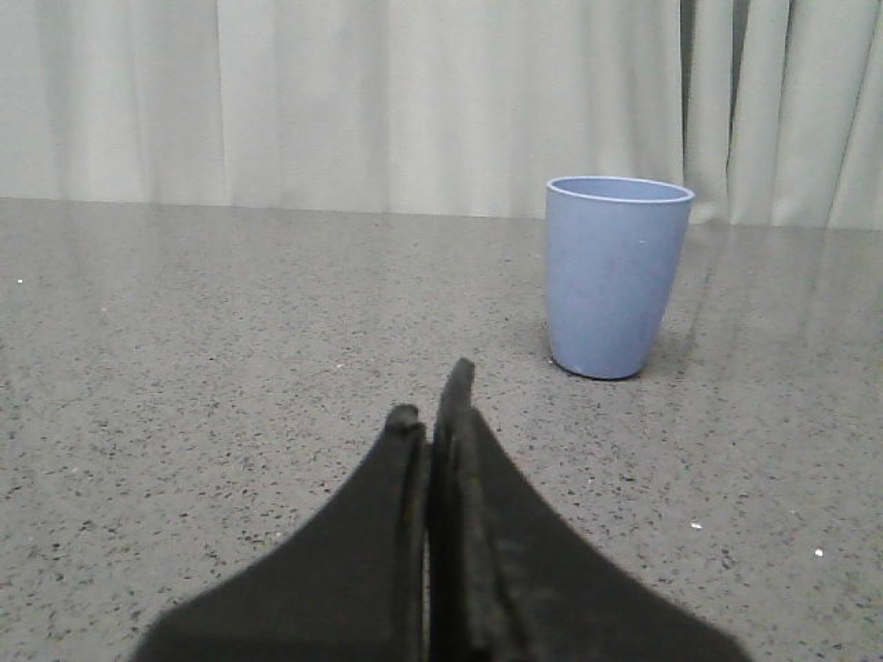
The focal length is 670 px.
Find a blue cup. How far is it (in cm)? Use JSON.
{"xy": [614, 228], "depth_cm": 34.6}
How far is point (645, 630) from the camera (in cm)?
6.0
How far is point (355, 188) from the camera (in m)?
0.778
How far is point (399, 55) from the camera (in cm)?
73.1
